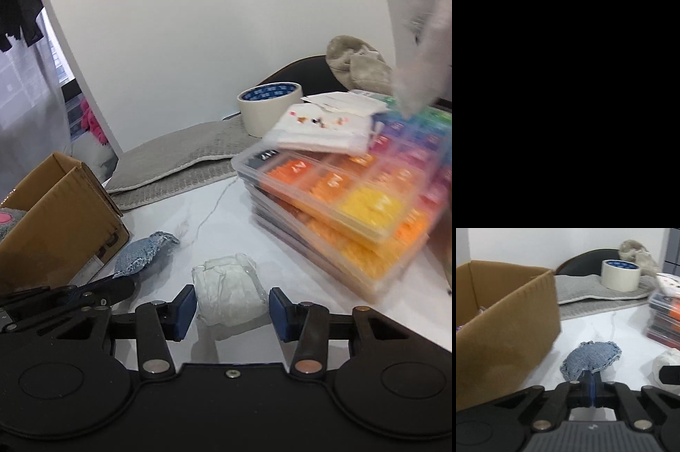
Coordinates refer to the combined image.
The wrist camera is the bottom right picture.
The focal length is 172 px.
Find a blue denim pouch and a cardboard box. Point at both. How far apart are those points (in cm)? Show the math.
Blue denim pouch: pixel (591, 359), depth ≈ 15.6 cm
Cardboard box: pixel (486, 341), depth ≈ 9.3 cm
Offset in the image plane ≈ 6.9 cm
Depth offset = 15.6 − 9.3 = 6.3 cm
Total distance = √(offset in the image plane² + depth offset²) = √(6.9² + 6.3²) = 9.3 cm
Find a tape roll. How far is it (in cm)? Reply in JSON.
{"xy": [620, 275], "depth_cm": 32.8}
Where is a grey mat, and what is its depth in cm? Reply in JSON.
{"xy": [586, 292], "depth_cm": 30.8}
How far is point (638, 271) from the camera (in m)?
0.332
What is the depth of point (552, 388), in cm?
16.5
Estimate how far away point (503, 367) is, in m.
0.112
